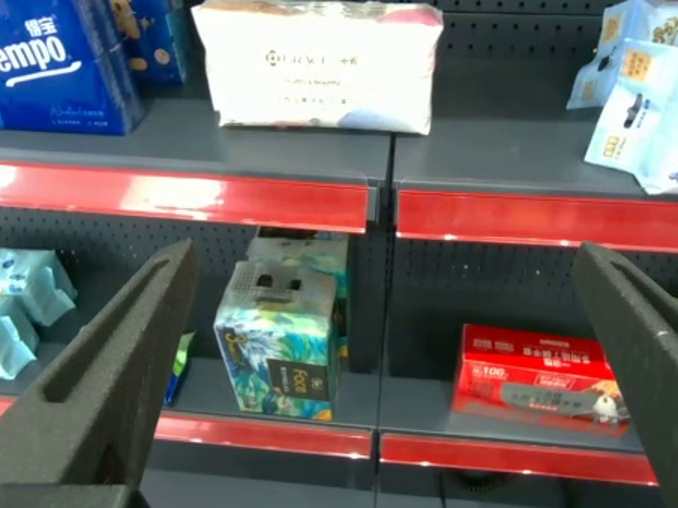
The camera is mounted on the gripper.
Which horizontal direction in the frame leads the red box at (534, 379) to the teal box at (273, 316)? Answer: left
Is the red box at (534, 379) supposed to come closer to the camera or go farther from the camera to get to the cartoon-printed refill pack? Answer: closer
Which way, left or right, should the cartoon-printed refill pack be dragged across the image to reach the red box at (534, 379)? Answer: right
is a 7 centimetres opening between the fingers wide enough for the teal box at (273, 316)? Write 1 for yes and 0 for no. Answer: 0
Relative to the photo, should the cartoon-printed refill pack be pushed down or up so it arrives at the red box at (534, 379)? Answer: down
